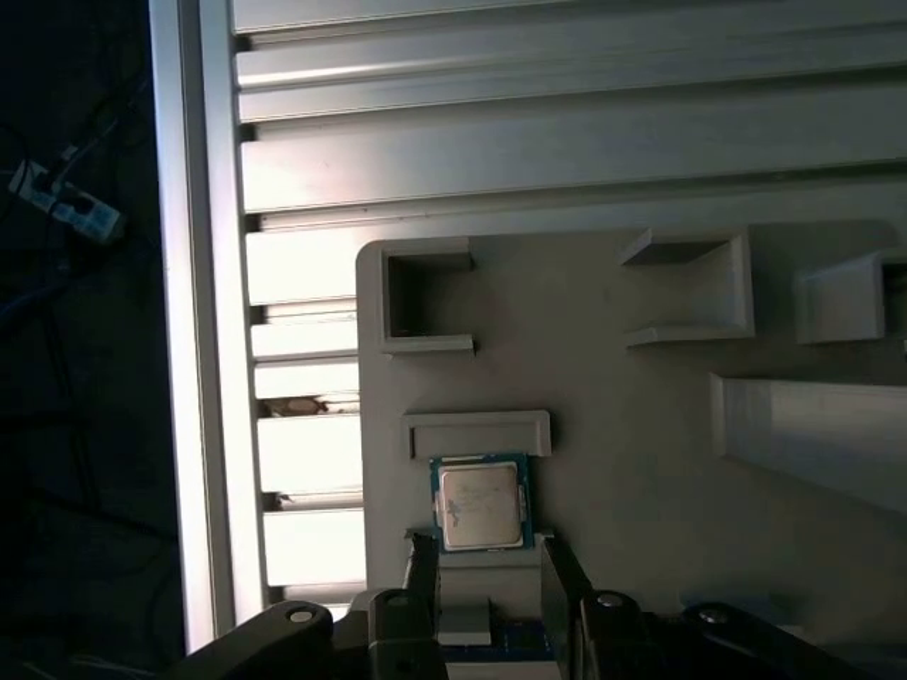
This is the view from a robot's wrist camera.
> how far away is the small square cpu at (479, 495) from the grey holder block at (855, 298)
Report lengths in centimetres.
About 15.0 centimetres
